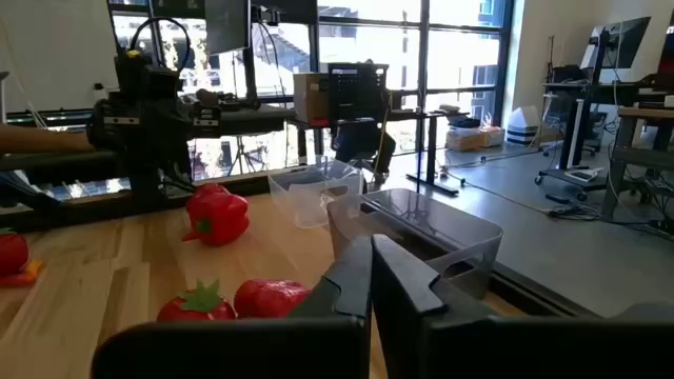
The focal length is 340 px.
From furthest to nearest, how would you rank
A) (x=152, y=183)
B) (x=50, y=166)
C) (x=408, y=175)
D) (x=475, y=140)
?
(x=475, y=140), (x=408, y=175), (x=50, y=166), (x=152, y=183)

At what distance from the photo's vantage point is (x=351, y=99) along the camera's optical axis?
213.7cm

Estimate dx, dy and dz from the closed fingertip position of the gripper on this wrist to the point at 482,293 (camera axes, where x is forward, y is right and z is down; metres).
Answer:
(0.285, 0.149, 0.098)

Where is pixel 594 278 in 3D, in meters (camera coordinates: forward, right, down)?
(1.898, 1.396, 0.481)

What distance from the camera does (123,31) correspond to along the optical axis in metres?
2.60

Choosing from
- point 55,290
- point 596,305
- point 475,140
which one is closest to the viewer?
point 55,290

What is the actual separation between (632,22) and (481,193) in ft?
5.72

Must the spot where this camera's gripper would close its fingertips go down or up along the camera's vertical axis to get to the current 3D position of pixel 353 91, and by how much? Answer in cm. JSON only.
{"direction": "up", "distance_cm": 64.4}

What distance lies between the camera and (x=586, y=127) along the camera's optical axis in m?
3.47

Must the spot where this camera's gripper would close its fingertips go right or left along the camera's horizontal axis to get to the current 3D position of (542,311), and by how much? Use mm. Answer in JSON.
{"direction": "right", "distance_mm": 194}

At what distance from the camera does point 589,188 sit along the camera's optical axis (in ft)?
10.02

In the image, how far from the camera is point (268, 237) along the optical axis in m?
0.56

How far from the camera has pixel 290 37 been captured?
318.2 centimetres

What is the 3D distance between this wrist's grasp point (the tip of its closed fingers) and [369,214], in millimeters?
404

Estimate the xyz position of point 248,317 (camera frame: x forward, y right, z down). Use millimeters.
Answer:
(305, -86, 112)

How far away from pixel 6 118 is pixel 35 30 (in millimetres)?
655

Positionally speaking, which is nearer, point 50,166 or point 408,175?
point 50,166

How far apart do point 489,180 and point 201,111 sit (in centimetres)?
352.2

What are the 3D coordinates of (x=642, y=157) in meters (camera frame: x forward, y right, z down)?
(2.486, 2.182, -0.255)

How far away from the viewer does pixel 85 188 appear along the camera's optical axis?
0.79 metres

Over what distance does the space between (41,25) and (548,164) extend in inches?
196.07

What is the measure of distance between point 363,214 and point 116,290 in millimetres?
336

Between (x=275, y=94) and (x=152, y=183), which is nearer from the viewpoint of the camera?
(x=152, y=183)

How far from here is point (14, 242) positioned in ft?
1.45

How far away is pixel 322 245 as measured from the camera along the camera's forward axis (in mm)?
527

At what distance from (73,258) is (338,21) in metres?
3.55

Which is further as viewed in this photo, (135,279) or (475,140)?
(475,140)
